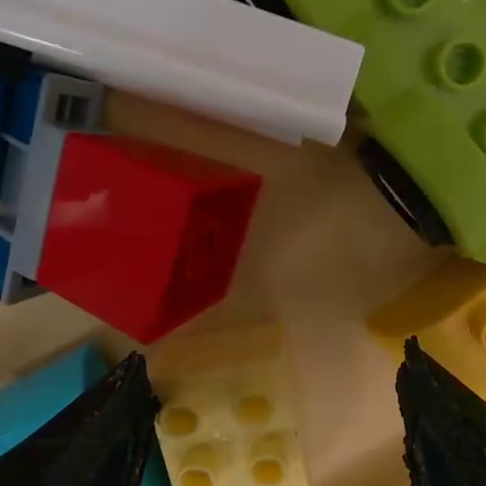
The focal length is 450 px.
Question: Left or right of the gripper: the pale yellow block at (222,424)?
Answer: Left

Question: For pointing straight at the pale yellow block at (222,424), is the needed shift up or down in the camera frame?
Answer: Down

